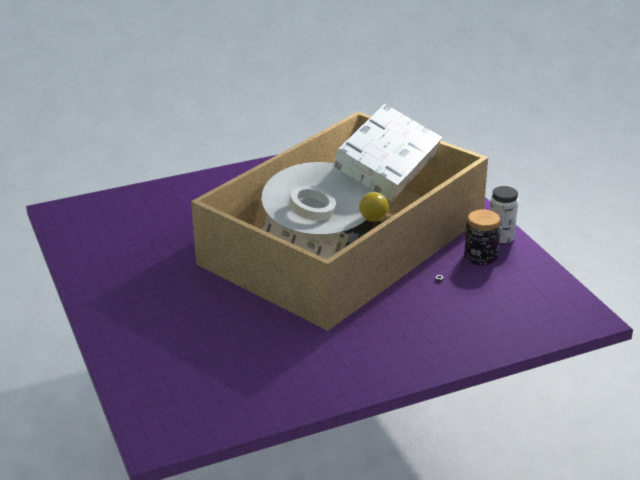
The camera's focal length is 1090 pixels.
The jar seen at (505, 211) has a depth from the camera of 2.54 m.
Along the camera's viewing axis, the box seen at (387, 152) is 2.56 m out.
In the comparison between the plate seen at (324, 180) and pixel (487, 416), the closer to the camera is the plate seen at (324, 180).
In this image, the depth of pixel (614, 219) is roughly 4.03 m.
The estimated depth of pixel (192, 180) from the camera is 2.87 m.
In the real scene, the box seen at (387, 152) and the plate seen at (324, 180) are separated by 0.17 m, point to point.
